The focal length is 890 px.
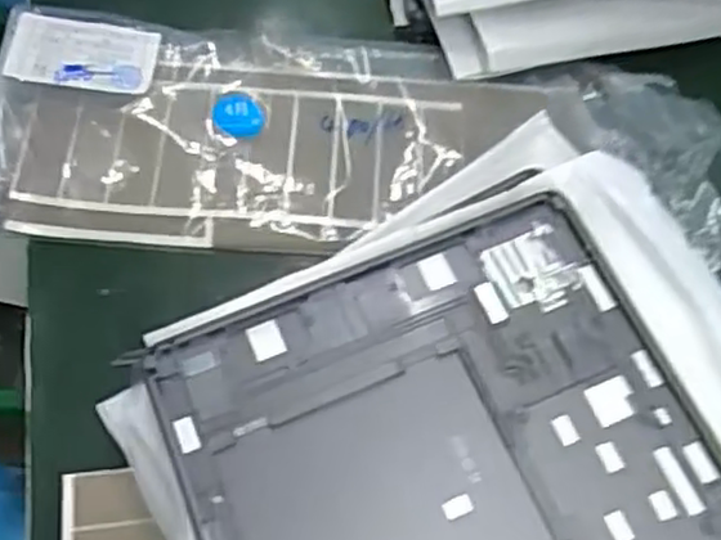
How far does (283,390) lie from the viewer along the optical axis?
30.8cm

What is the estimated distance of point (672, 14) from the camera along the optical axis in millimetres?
457

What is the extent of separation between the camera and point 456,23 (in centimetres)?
45.7

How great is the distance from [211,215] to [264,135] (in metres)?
0.048

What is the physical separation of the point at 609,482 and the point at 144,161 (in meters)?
0.260

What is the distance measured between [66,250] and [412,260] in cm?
18.4

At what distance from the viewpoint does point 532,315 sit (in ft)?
1.048

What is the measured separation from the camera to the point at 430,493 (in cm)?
29.5

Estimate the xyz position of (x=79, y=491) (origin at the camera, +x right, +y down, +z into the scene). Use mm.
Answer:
(-117, 92, 376)

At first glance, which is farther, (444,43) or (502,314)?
(444,43)

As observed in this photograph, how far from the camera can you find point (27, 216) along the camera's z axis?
0.424 meters

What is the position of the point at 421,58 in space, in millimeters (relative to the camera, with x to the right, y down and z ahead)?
(33, -116, 478)

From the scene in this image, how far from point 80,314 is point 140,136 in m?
0.090

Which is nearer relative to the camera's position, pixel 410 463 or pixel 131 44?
pixel 410 463

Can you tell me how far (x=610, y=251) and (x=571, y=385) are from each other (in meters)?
0.054

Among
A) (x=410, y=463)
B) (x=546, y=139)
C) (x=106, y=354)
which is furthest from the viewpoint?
(x=106, y=354)

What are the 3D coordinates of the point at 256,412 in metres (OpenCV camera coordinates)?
(-0.035, 0.048, 0.304)

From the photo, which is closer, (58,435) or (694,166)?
(58,435)

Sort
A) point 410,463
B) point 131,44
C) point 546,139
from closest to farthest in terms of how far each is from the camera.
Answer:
point 410,463, point 546,139, point 131,44

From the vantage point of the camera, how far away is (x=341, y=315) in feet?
1.049

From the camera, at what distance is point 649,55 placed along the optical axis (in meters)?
0.461

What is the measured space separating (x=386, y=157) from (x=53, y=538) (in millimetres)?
225

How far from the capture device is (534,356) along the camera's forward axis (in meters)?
0.312
